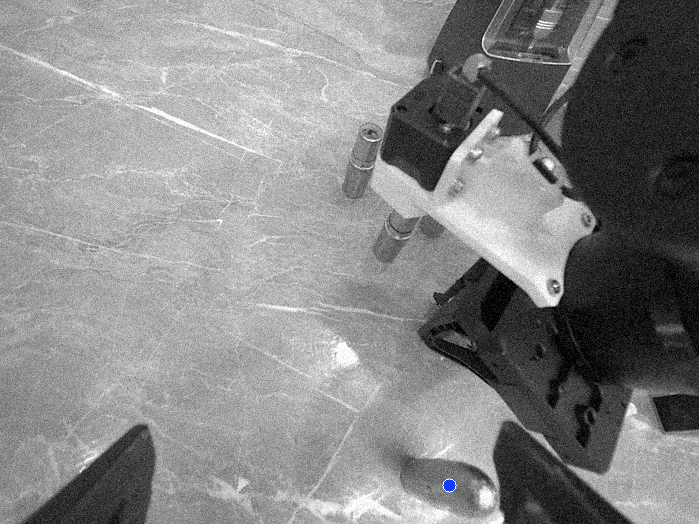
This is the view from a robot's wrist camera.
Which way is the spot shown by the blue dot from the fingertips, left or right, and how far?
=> 51 mm to the right
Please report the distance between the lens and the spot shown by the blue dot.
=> about 145 mm
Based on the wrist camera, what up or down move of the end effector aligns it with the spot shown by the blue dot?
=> 62 mm down
